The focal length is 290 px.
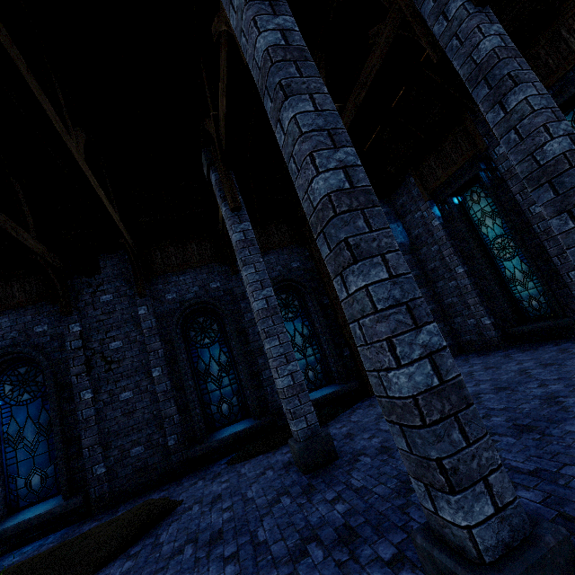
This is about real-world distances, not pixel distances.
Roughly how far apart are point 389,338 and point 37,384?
10.2m

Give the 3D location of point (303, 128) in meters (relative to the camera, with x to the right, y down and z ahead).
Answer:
(0.14, -1.37, 2.48)

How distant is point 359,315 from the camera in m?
2.26

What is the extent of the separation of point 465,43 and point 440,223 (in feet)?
24.6

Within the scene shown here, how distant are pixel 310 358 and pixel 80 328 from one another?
7190mm

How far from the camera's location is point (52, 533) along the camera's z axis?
22.9 feet

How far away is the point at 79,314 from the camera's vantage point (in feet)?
28.1

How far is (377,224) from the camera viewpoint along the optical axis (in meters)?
2.33

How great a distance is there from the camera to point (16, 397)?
7.94 m

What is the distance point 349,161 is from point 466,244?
9539mm

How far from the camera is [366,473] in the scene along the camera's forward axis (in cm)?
450

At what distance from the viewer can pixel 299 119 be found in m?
2.50

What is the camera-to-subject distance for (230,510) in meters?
4.86

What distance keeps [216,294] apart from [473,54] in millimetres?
8293

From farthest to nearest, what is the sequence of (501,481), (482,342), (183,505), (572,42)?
(482,342)
(572,42)
(183,505)
(501,481)

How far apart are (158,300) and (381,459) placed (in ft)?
24.9

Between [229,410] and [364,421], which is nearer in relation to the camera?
[364,421]

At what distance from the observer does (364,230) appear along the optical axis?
7.47ft

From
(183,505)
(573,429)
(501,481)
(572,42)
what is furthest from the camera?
(572,42)

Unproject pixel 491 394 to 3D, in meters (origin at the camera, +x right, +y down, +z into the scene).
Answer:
(4.17, 2.19, 5.86)

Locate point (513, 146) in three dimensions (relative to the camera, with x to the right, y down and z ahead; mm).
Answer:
(2883, -1794, 3668)

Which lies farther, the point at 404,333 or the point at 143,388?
the point at 143,388

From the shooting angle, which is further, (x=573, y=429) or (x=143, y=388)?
(x=143, y=388)
